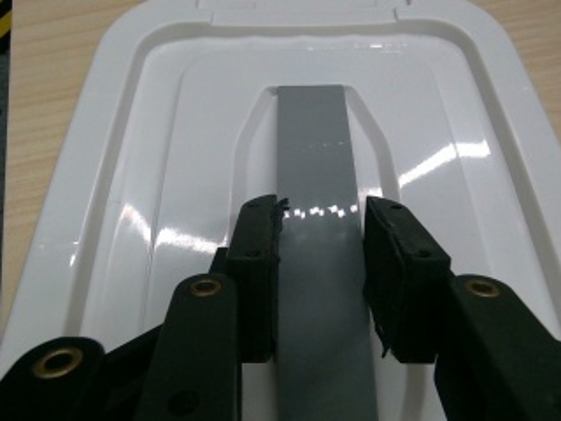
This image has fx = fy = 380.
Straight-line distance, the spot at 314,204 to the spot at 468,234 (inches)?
2
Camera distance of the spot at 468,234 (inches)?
5
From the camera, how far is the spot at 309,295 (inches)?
4
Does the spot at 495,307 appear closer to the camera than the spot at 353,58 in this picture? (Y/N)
Y
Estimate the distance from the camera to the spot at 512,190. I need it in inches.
5
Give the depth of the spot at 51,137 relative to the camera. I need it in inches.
6
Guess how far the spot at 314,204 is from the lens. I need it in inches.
4
